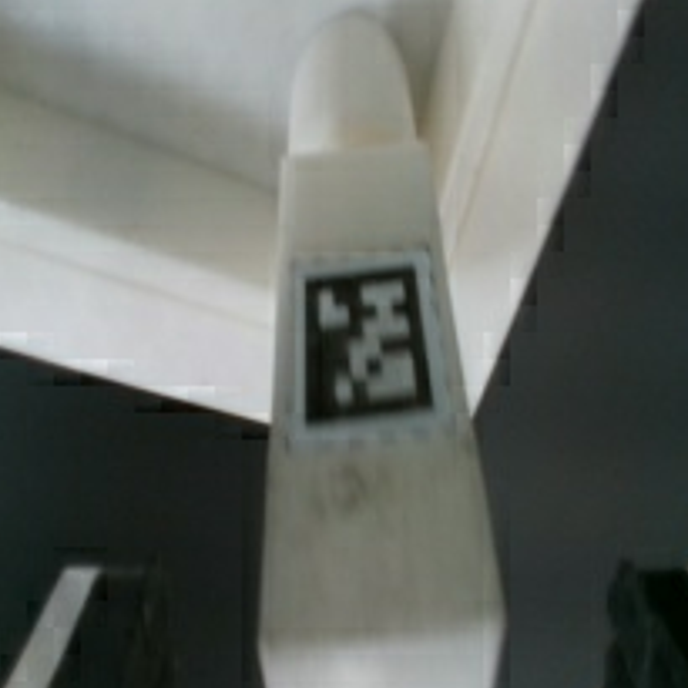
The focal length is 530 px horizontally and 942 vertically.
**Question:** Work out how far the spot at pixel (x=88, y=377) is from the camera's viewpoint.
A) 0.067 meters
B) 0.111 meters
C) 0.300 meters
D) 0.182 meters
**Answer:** D

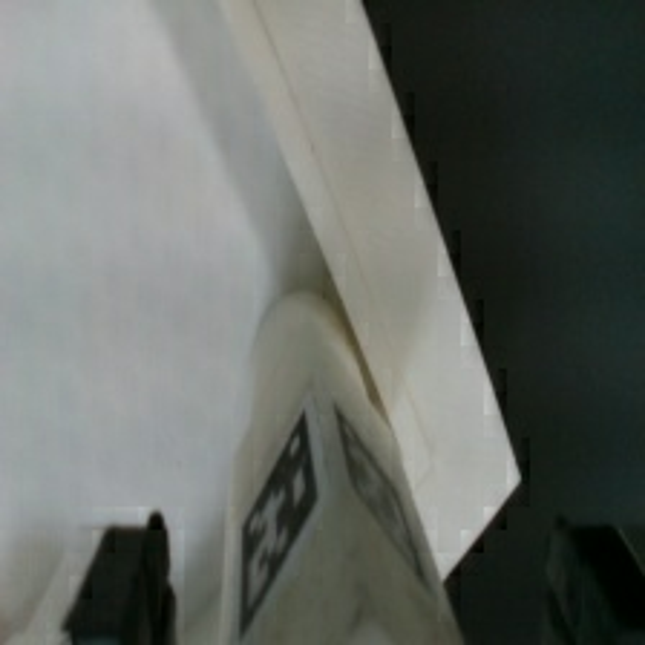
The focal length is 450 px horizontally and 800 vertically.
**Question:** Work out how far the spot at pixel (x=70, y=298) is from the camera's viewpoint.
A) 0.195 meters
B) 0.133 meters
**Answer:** B

